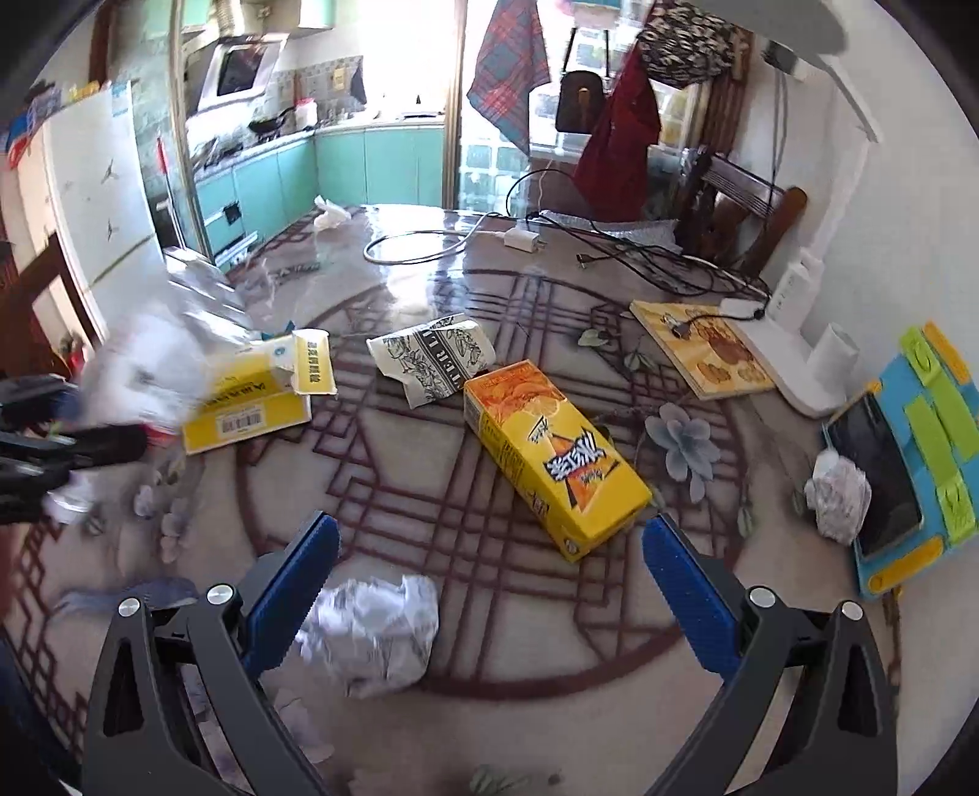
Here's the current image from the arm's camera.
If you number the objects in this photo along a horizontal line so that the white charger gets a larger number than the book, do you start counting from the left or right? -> right
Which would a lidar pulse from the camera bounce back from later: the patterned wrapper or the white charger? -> the white charger
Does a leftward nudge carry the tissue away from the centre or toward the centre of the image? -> away from the centre
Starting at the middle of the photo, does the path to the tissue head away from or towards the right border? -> away from
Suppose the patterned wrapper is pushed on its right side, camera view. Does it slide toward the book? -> no
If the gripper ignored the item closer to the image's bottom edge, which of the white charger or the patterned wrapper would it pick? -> the white charger
